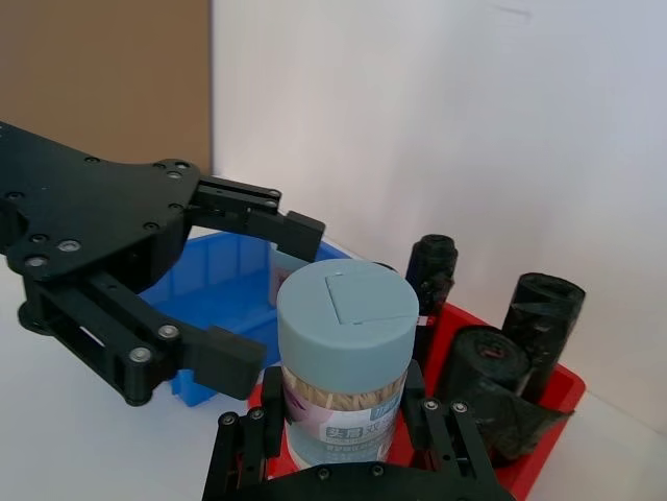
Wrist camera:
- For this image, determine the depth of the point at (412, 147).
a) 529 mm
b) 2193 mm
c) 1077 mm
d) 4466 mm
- a)
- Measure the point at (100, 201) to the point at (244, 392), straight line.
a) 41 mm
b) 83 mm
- b)
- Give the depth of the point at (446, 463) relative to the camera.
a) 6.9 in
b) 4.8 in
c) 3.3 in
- b)
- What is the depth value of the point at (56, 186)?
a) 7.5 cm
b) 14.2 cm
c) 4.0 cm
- b)
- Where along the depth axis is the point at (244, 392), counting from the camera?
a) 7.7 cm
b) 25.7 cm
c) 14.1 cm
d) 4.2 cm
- c)
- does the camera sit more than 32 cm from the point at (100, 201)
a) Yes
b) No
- b)
